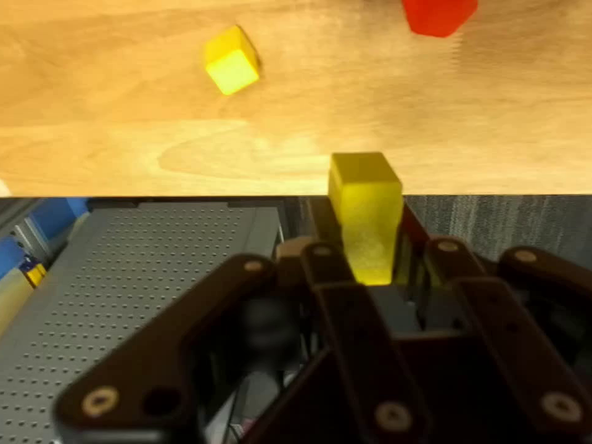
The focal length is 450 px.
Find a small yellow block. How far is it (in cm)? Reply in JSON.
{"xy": [229, 53], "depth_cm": 28.1}
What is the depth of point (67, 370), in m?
0.78
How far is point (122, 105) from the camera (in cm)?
35.1
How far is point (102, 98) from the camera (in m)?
0.35
